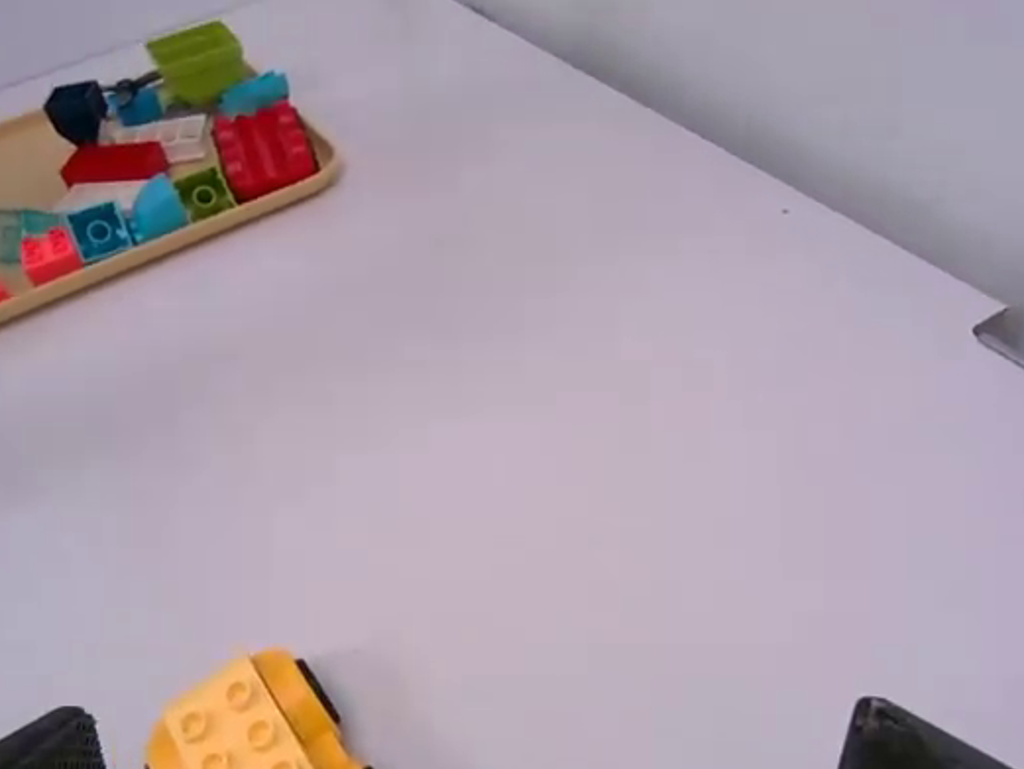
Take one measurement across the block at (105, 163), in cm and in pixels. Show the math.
True size ~ 7.2 cm
Edges: (61, 167), (167, 158)
Size in pixels = sqrt((167 - 61)**2 + (167 - 158)**2) = 106 px
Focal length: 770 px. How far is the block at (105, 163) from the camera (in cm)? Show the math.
Depth = focal length * true size / size in pixels = 770 * 7.2 / 106 = 52.3 cm
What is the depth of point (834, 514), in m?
0.31
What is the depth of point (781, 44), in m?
0.44
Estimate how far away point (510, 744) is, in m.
0.27
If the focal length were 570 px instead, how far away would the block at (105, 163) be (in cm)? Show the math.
Depth = focal length * true size / size in pixels = 570 * 7.2 / 106 = 38.7 cm
